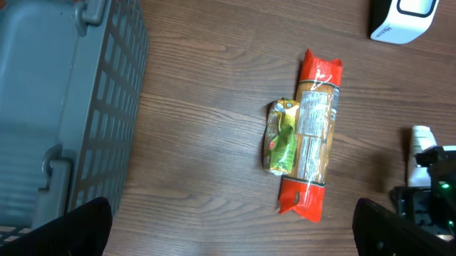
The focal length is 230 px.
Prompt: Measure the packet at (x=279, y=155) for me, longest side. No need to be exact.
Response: 5 inches

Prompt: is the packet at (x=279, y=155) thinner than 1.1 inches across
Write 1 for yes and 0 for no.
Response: 0

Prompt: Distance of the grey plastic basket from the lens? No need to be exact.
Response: 16 inches

